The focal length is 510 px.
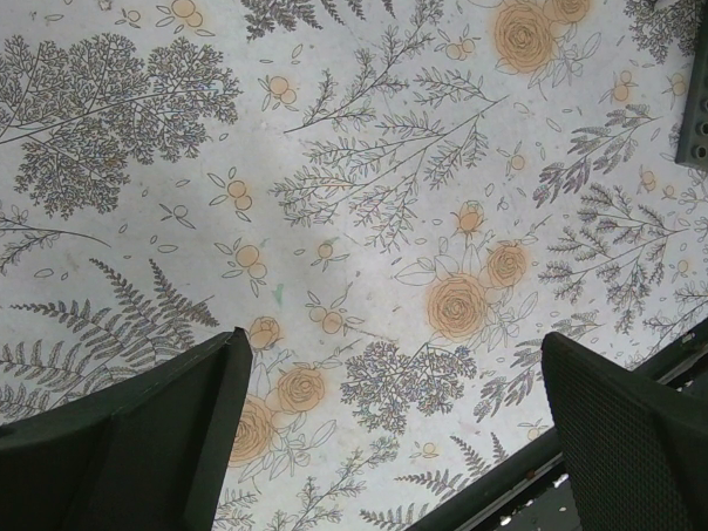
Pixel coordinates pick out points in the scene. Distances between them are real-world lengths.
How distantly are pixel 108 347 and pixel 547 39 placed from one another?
1.027 ft

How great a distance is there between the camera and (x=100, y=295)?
10.77 inches

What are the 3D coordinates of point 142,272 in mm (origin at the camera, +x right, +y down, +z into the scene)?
(-111, 4, 276)

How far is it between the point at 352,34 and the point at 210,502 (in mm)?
251

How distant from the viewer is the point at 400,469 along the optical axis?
0.309 meters

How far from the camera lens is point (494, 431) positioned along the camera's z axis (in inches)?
12.56

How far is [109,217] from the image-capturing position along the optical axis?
0.892 feet

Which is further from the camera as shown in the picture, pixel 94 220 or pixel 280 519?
pixel 280 519

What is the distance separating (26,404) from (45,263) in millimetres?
74

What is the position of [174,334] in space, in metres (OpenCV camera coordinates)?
(-0.096, 0.038, 0.281)

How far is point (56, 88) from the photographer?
0.264 meters

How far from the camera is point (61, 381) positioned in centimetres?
27.3

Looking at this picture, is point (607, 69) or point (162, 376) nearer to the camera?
point (162, 376)

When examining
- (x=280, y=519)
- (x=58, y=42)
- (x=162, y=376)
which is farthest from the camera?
(x=280, y=519)

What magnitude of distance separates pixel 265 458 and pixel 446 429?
11.1cm

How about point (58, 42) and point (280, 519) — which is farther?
point (280, 519)

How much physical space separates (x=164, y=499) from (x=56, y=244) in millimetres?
211

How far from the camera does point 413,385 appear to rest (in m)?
0.307

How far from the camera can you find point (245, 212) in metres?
0.283

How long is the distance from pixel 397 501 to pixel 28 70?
309mm

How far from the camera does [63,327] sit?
0.891 feet

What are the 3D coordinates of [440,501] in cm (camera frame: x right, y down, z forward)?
(5.6, 15.1, 31.6)

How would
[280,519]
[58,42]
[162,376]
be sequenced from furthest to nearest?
[280,519]
[58,42]
[162,376]
